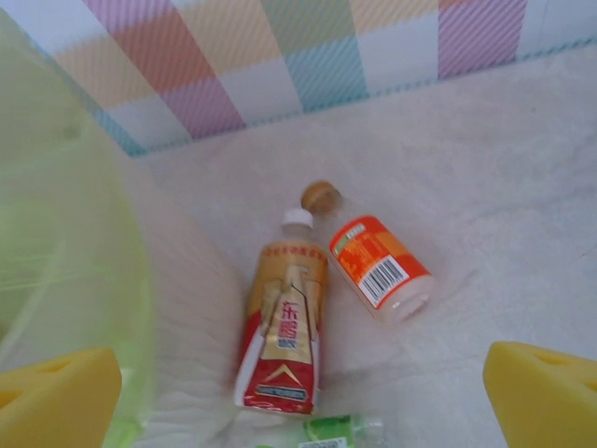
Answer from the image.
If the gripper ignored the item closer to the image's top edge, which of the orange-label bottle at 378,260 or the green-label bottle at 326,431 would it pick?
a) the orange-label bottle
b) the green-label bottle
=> b
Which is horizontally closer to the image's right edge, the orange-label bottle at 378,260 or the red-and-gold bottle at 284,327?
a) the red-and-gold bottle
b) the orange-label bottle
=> b
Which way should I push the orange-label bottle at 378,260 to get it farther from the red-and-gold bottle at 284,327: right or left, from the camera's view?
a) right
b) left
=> a
